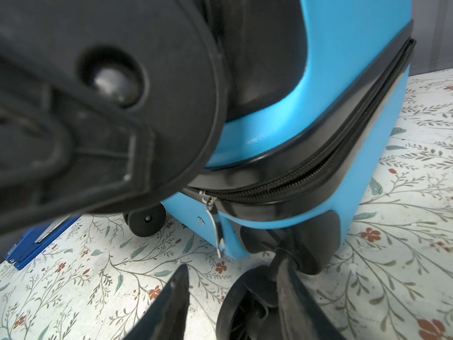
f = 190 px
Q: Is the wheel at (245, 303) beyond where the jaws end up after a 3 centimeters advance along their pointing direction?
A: No.
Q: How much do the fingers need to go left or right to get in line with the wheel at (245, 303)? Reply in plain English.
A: The off-center distance of the wheel at (245, 303) from the gripper centerline is 0.9 centimeters to the right.
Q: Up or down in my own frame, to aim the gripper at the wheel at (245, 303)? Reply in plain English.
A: For pointing at the wheel at (245, 303), the required vertical shift in gripper coordinates is down.
